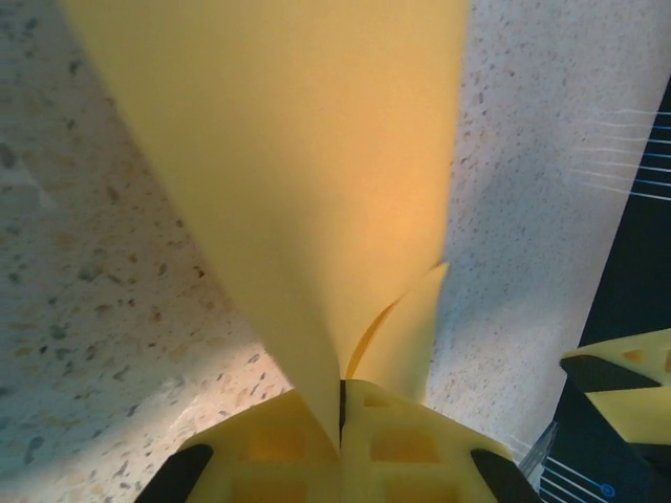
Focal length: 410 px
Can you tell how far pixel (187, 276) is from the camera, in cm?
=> Somewhere near 8.7 cm.
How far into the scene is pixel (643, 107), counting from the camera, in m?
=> It's roughly 0.429 m from the lens.
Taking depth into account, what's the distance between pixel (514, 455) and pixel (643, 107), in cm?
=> Approximately 40.1 cm.
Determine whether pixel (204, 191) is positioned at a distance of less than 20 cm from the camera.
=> yes
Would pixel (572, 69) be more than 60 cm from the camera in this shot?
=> no
